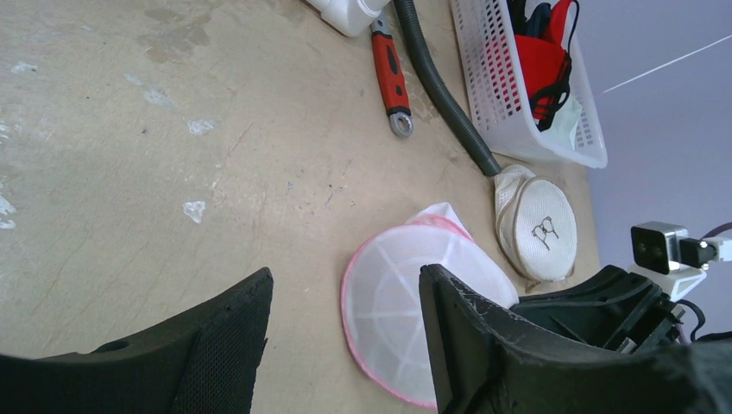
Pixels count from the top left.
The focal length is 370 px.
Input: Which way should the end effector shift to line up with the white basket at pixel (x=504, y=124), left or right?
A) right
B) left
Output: A
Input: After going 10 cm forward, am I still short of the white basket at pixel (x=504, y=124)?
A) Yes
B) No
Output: A
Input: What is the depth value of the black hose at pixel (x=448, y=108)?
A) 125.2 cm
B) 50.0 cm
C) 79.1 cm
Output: B
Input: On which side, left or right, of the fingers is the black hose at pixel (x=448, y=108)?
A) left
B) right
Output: B
